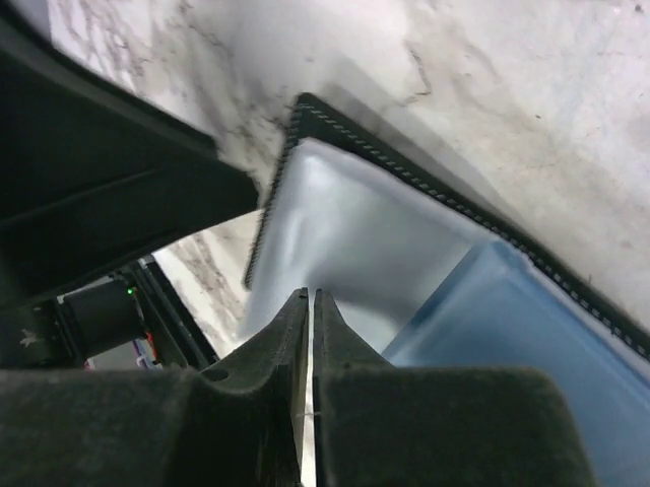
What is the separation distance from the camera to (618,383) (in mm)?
98

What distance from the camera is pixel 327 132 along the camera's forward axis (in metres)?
0.139

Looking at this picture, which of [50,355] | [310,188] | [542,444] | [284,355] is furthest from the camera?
[50,355]

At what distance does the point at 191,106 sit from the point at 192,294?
0.481ft

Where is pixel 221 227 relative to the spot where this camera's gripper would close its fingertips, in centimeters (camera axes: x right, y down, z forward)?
(-5.9, -3.1, 9.4)

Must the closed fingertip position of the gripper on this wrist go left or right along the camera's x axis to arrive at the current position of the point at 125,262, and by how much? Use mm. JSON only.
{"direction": "left", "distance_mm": 57}

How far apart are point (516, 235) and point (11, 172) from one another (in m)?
0.140

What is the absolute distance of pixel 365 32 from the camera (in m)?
0.131

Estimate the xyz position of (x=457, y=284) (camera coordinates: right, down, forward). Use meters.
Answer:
(0.040, 0.012, 0.122)

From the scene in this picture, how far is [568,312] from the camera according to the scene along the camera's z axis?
10.2cm

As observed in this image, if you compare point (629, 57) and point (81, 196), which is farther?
point (81, 196)

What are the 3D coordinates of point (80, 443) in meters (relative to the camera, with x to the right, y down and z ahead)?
(-0.019, 0.015, 0.029)

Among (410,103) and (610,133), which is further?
(410,103)

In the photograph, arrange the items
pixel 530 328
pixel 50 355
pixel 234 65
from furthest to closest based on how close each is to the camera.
pixel 50 355 → pixel 234 65 → pixel 530 328

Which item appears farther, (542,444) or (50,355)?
(50,355)

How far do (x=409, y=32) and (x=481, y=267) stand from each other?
0.242 ft

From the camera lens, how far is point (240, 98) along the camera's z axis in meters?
0.192

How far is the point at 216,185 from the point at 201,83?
10.8cm

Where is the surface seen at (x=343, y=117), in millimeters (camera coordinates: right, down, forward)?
(5, -45, 140)

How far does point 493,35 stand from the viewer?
10.4cm

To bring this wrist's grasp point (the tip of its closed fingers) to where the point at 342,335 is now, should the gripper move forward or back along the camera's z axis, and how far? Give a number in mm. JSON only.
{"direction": "back", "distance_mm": 52}

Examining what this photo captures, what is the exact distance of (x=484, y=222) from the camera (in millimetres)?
117

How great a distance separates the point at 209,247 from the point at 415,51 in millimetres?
187

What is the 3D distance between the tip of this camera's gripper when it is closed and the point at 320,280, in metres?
0.010

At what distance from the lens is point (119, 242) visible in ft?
0.412

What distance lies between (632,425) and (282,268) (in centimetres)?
12.1

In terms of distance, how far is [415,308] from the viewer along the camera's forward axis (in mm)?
139
